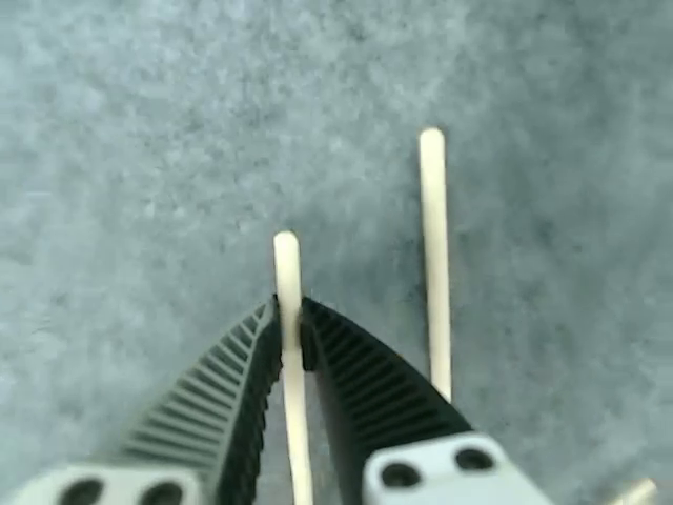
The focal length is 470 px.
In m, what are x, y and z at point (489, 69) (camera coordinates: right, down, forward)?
(0.041, -0.050, 0.128)

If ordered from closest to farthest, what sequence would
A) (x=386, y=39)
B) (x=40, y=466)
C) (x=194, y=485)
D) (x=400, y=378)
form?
(x=194, y=485)
(x=400, y=378)
(x=386, y=39)
(x=40, y=466)

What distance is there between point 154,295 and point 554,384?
0.460ft

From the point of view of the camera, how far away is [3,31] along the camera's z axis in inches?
4.25

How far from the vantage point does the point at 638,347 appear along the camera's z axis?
16.5 centimetres

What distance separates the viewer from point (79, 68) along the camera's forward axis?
115 mm

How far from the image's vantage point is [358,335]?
113mm

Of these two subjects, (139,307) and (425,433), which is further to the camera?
(139,307)

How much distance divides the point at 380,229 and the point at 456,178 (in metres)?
0.027

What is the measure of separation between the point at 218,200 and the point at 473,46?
80mm

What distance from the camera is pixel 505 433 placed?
6.99 inches

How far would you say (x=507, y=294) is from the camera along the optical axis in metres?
0.157

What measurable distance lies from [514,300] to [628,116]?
6.3 cm

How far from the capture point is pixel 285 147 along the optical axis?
129 millimetres

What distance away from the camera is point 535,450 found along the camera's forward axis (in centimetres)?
18.1

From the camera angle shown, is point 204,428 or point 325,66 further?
point 325,66

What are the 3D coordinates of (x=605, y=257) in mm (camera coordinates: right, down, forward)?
(85, 1, 151)

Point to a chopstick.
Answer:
[284,258]
